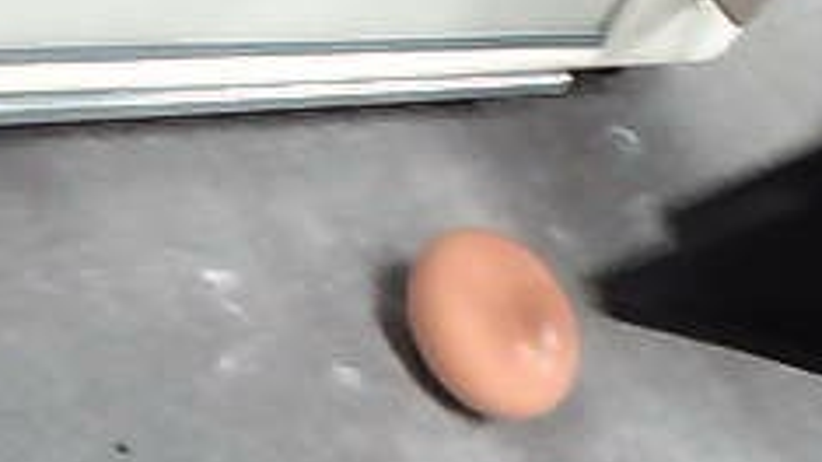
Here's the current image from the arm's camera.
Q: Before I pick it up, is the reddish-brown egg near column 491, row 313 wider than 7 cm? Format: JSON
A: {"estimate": false}
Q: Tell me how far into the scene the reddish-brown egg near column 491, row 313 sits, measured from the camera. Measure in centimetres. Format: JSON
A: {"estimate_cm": 44.0}
